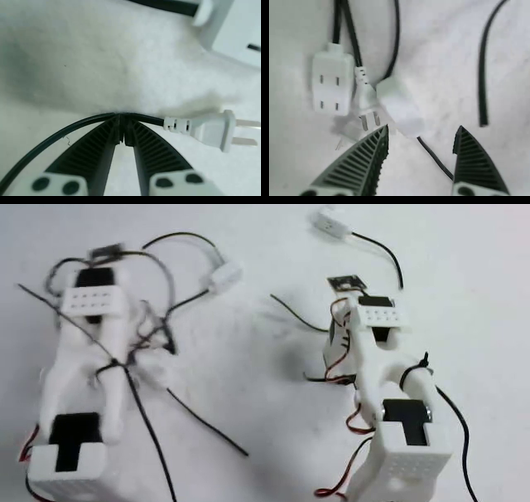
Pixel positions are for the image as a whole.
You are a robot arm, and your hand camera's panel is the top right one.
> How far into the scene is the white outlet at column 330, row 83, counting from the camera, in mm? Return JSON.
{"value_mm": 147}
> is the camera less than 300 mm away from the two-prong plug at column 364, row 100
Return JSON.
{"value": true}
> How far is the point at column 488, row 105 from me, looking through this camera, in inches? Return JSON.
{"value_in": 6.8}
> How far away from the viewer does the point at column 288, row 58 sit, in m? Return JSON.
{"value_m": 0.157}
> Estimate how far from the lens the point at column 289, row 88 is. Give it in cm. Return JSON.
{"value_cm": 16.7}
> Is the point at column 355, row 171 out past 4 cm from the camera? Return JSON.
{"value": true}
